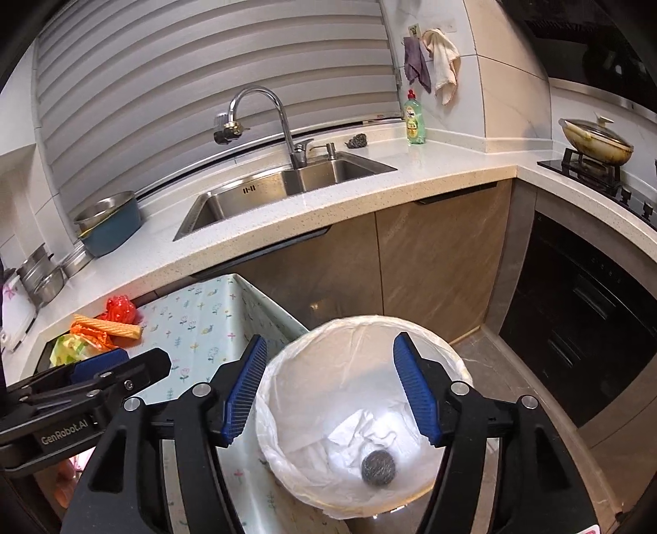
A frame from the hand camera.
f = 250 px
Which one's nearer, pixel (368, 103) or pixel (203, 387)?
pixel (203, 387)

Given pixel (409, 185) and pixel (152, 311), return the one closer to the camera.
pixel (152, 311)

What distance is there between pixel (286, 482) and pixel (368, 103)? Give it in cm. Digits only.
122.1

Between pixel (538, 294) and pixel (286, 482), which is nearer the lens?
pixel (286, 482)

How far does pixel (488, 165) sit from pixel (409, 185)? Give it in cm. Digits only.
29.6

